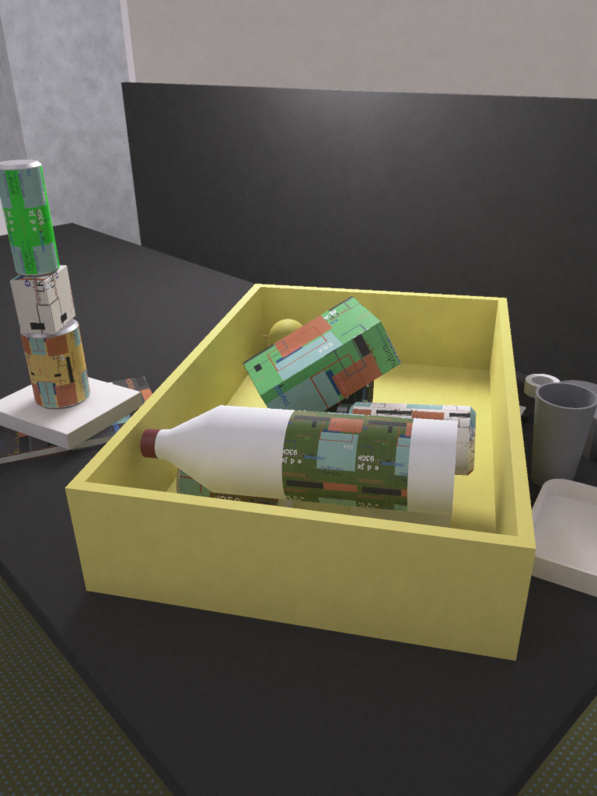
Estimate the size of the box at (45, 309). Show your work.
Real size ≈ 7.4 cm
Opposite edges: (39, 277), (51, 334)
Apparent size = √((51 − 39)² + (334 − 277)²) = 58 px
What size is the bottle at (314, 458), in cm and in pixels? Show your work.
Real size ≈ 31.1 cm
Opposite edges: (140, 446), (454, 468)
Apparent size = √((454 − 140)² + (468 − 446)²) = 315 px
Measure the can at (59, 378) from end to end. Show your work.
Real size ≈ 10.4 cm
Opposite edges: (50, 334), (66, 407)
Apparent size = √((66 − 50)² + (407 − 334)²) = 75 px
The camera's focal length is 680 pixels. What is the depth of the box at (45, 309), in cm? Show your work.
Distance = focal length × real size / apparent size = 680 × 7.4 / 58 = 86.8 cm
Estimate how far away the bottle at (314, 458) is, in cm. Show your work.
Distance = focal length × real size / apparent size = 680 × 31.1 / 315 = 67.1 cm
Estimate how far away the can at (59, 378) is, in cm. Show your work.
Distance = focal length × real size / apparent size = 680 × 10.4 / 75 = 94.3 cm
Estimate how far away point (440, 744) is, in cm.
50.7
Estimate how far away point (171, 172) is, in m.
2.029
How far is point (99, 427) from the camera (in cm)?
90.8
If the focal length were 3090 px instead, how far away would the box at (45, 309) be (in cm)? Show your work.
Distance = focal length × real size / apparent size = 3090 × 7.4 / 58 = 394.2 cm
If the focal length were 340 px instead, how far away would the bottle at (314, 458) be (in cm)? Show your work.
Distance = focal length × real size / apparent size = 340 × 31.1 / 315 = 33.6 cm
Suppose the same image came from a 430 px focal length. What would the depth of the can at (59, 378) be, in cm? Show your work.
Distance = focal length × real size / apparent size = 430 × 10.4 / 75 = 59.6 cm
